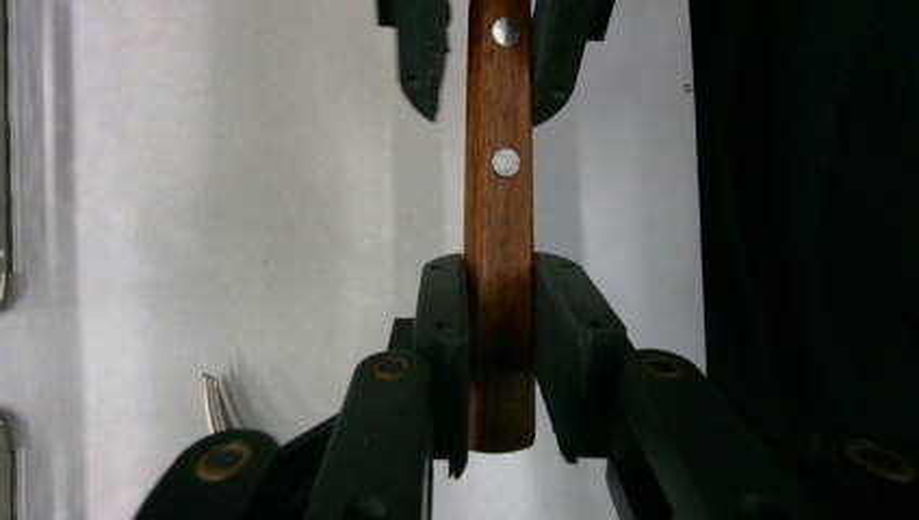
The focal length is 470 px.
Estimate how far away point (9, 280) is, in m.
0.169
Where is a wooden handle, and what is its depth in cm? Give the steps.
Position in the image: (499, 92)
Endpoints: (464, 226), (531, 226)
Span in pixels = 531 - 464 = 67 px
True span ~ 1.2 cm
Depth = focal length * true span / span in pixels = 470 * 1.2 / 67 = 8.4 cm
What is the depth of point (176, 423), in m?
0.163
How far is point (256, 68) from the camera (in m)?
0.165
